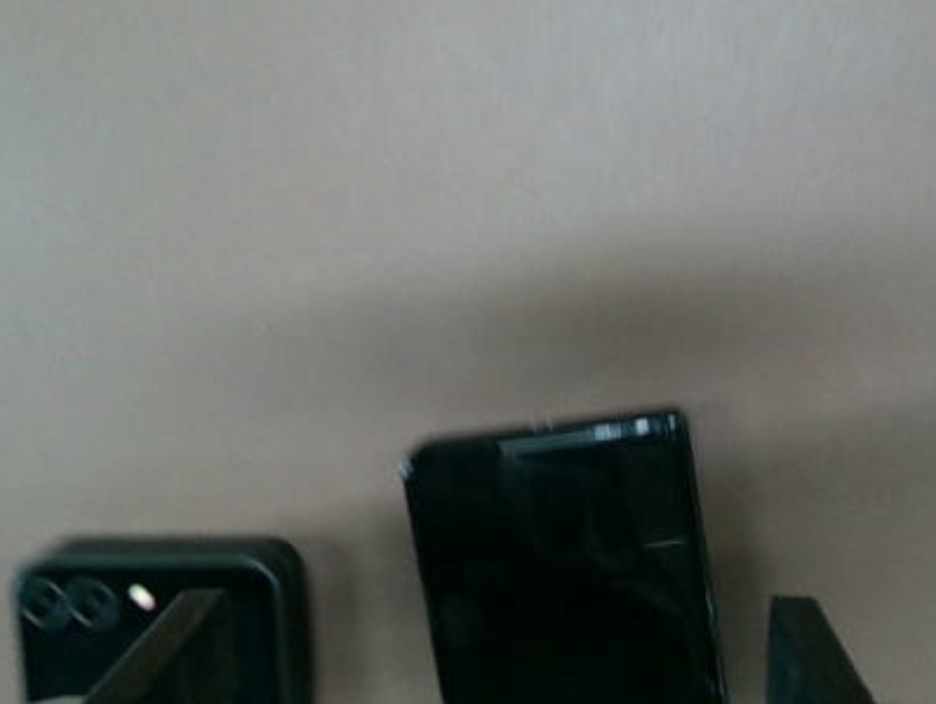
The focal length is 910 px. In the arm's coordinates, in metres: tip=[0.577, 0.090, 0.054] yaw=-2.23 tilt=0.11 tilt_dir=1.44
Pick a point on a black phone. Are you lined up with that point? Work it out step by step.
Black phone: pixel (560, 533)
Going straight down, the gripper lands at: (538, 501)
Offset right in the picture ≈ 0.006 m
Offset up in the picture ≈ -0.007 m
Picture right, in the arm's axes = (cos(yaw), sin(yaw)) = (cos(-2.23), sin(-2.23)) = (-0.612, -0.790)
Picture up, in the arm's axes = (-sin(yaw), cos(yaw)) = (0.790, -0.612)
Move = offset right × picture right + offset up × picture up = 0.006 × (-0.612, -0.790) + (-0.007) × (0.790, -0.612) = (-0.009, 0.000) m
New position = tip + move = (0.577, 0.090) + (-0.009, 0.000) = (0.568, 0.090) m
Length of the move = √((-0.009)² + 0.000²) = 0.009 m
Lined up (within 0.02 m)? 0.009 < 0.02, so yes
